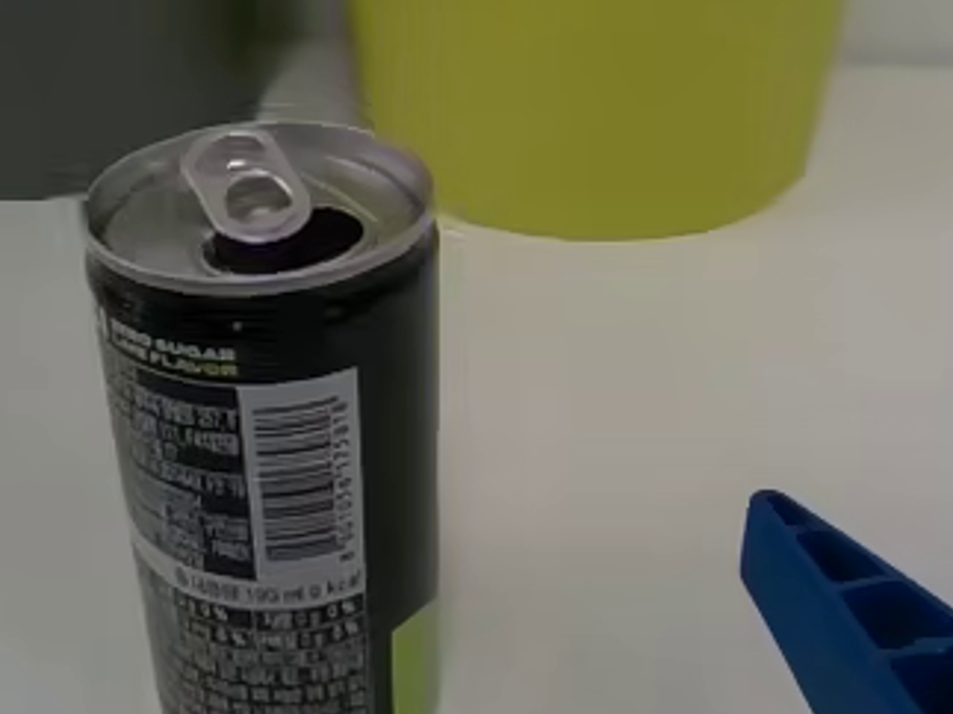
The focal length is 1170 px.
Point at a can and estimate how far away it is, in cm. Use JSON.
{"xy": [267, 340], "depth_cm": 14.9}
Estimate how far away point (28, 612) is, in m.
0.236
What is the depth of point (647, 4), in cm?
32.5
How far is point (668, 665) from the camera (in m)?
0.215
